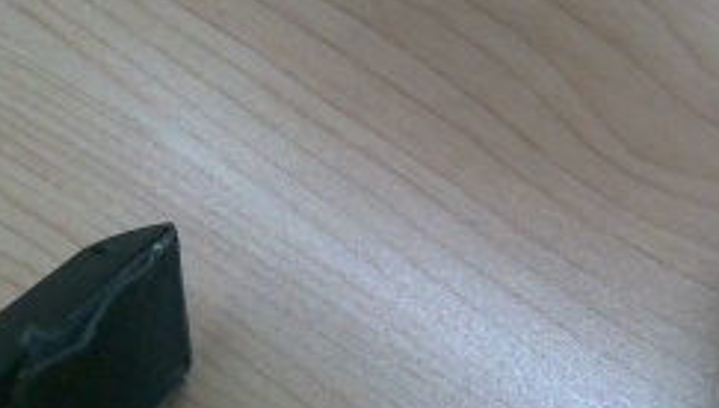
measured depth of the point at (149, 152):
11.9 centimetres
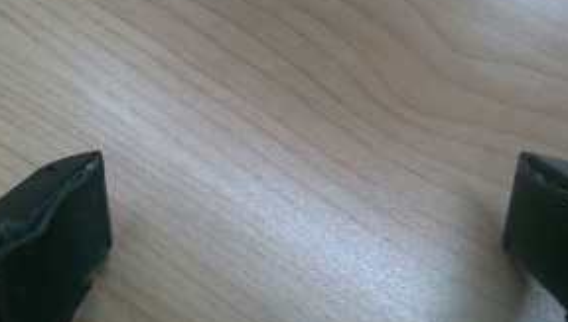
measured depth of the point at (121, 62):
11.8 centimetres
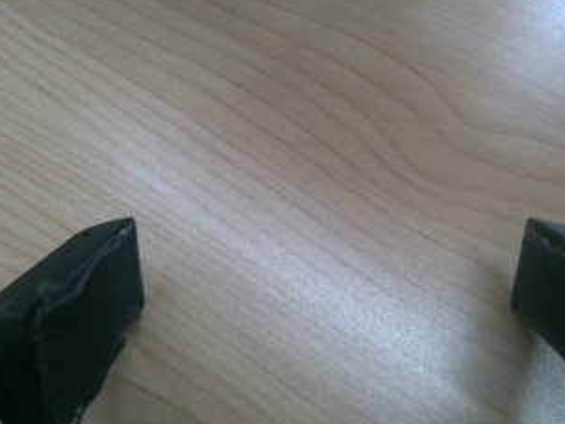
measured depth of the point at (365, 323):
9.6 centimetres
